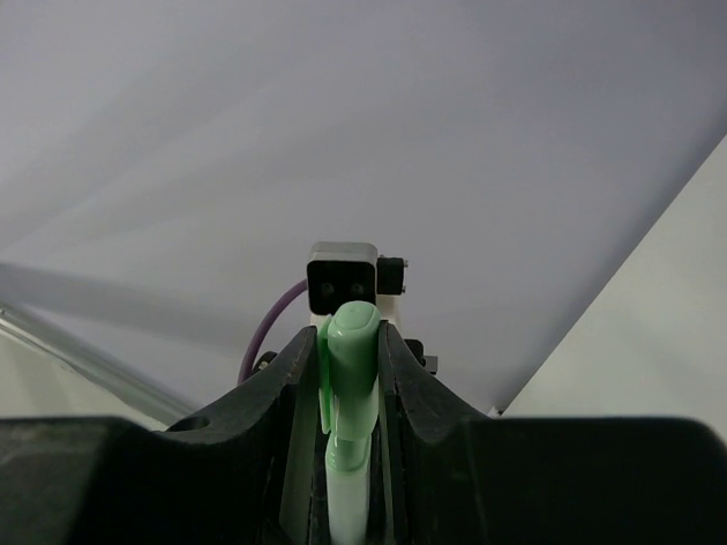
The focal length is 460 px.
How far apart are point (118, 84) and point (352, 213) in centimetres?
37.0

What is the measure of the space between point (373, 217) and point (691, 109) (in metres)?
0.413

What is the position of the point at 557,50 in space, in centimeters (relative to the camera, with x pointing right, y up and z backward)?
(23.5, 26.8, -54.7)

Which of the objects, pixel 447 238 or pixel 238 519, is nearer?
pixel 238 519

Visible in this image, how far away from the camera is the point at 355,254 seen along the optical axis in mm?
280

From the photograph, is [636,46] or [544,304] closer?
[636,46]

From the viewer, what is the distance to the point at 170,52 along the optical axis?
1.995ft

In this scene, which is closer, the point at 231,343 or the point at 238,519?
the point at 238,519

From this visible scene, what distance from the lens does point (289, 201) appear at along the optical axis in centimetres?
65.1

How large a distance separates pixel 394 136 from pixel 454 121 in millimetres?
80

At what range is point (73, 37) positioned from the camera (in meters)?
0.619

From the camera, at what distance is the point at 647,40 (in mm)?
530

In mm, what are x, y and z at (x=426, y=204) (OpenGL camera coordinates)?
(86, 93, -628)

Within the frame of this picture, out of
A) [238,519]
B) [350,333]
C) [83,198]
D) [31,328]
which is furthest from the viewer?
[31,328]

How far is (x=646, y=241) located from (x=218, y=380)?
0.664 metres

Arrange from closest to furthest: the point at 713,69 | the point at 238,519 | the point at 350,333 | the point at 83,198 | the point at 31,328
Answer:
the point at 238,519 → the point at 350,333 → the point at 713,69 → the point at 83,198 → the point at 31,328

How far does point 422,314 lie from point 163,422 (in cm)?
47.3

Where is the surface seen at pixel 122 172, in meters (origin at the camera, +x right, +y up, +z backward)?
(-0.355, 0.147, -0.672)

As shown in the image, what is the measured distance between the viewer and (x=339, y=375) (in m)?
0.137

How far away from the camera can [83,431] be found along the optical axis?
0.111ft

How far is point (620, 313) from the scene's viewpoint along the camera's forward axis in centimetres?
53.1

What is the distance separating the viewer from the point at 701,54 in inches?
20.73

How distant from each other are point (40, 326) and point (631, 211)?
37.02 inches
